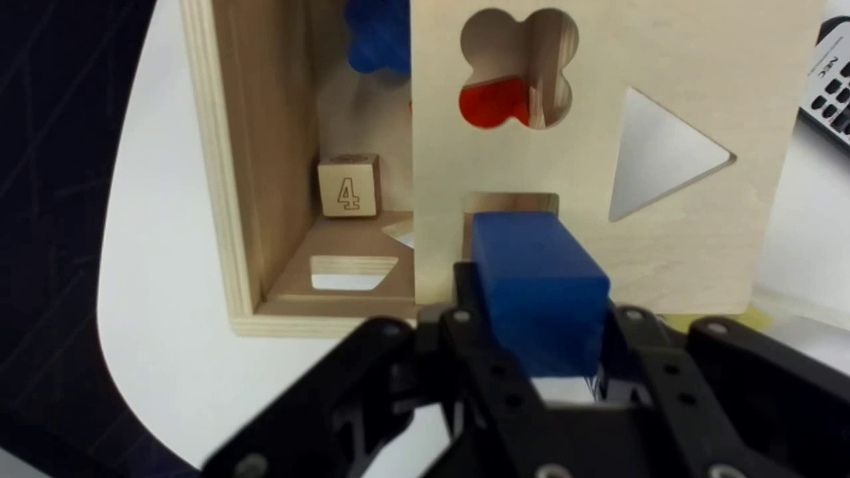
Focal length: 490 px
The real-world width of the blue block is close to 0.03 metres.
